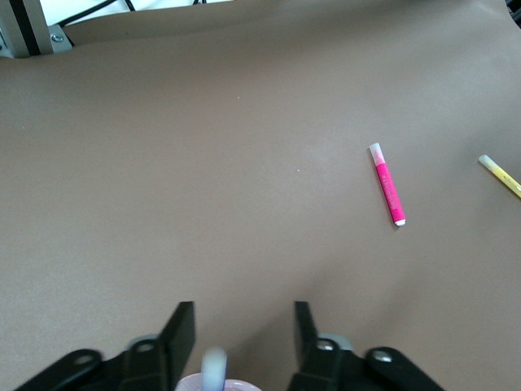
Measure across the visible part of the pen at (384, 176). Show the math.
Physical size ≈ 13.0 cm
Opposite edges: (373, 144), (401, 225)
Size in pixels = sqrt((401 - 373)^2 + (225 - 144)^2) = 86 px
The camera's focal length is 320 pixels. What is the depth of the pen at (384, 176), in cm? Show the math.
Distance = focal length * physical size / size in pixels = 320 * 13.0 / 86 = 48.4 cm
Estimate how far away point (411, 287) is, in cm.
40.7
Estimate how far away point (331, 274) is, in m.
0.38
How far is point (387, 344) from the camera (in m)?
0.37
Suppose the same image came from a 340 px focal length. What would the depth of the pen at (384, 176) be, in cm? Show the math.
Distance = focal length * physical size / size in pixels = 340 * 13.0 / 86 = 51.4 cm
